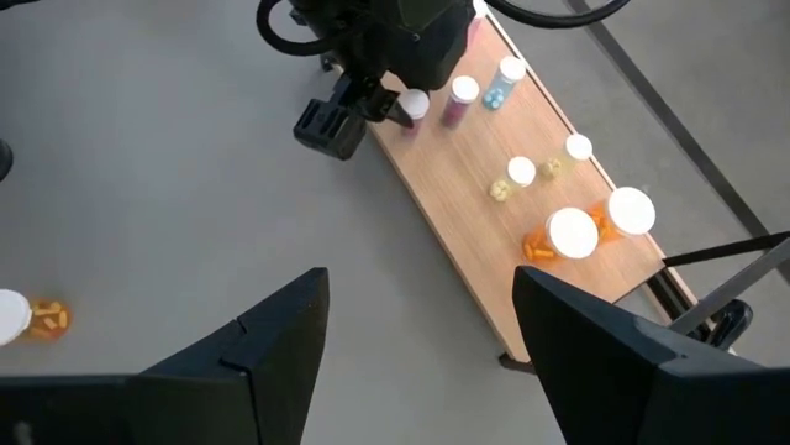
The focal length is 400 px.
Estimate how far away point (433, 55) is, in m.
0.273
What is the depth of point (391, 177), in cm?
46.4
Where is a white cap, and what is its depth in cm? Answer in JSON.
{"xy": [630, 204], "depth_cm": 36.1}
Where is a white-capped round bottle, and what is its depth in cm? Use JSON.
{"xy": [520, 174], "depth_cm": 36.3}
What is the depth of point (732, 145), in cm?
151.0
